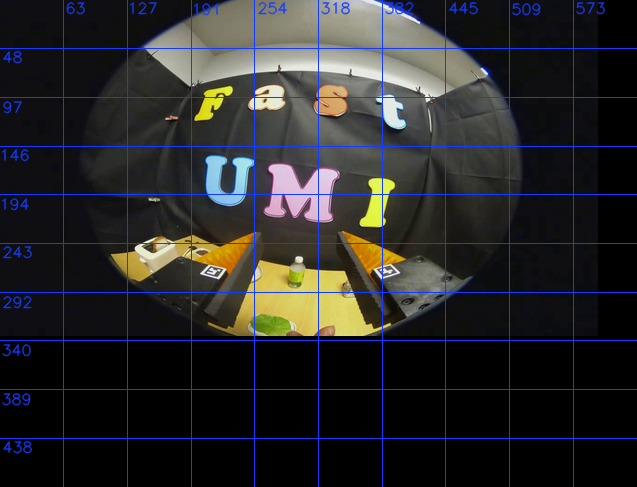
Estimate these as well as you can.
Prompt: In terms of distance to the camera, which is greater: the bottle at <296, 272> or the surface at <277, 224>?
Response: The surface at <277, 224>.

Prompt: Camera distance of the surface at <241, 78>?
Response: About 83.1 cm.

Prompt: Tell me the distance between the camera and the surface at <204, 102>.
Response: About 84.1 cm.

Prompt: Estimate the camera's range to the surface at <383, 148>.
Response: About 72.5 cm.

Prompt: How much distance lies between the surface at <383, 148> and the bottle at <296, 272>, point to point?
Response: About 78.0 cm.

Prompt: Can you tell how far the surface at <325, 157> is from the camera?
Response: About 74.2 cm.

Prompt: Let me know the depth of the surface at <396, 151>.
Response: About 71.7 cm.

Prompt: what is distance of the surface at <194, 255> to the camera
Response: About 53.2 cm.

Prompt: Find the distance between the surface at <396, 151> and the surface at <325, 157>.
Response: About 40.5 cm.

